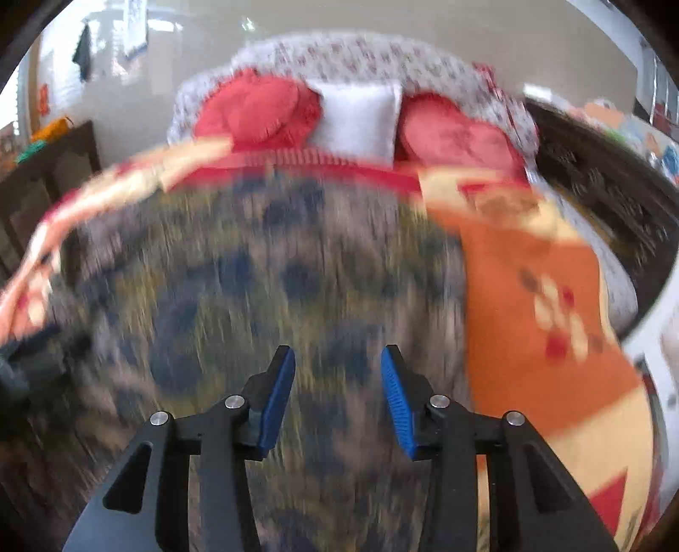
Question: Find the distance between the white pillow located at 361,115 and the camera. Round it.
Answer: Looks like 59 centimetres.

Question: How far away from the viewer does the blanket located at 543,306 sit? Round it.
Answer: Maybe 18 centimetres.

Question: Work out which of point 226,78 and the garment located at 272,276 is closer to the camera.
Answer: The garment located at 272,276 is closest.

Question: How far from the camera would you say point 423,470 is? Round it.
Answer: 11 centimetres or so.

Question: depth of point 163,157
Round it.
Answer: Maybe 33 centimetres.

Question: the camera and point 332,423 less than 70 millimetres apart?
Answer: nope

